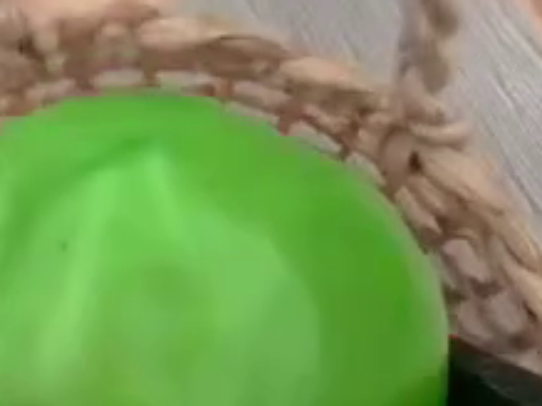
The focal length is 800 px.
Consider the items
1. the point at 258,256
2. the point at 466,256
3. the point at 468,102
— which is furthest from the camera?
the point at 468,102

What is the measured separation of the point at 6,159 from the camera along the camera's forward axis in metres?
0.093

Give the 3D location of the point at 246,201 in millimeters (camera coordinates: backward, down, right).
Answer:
(-89, 0, -3)

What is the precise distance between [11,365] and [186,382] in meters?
0.018

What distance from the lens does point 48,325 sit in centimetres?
7.8

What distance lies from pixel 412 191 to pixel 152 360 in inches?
5.60

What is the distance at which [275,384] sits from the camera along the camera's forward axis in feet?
0.268

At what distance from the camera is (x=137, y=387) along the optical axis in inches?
3.04

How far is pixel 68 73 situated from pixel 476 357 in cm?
16.7

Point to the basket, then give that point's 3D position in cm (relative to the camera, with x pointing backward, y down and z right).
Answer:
[498,251], at (-19.4, 1.1, 4.9)

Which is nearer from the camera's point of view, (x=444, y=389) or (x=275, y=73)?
(x=444, y=389)

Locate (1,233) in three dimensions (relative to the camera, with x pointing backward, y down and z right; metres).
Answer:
(-0.085, 0.003, -0.030)

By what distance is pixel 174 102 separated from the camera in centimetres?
10.1

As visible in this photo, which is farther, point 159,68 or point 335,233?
point 159,68

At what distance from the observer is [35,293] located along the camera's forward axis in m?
0.080

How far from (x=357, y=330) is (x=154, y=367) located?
0.91 inches

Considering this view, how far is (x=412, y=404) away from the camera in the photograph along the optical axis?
0.094 meters

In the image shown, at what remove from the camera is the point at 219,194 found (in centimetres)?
8.8

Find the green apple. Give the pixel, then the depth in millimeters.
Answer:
(164, 387), 78 millimeters
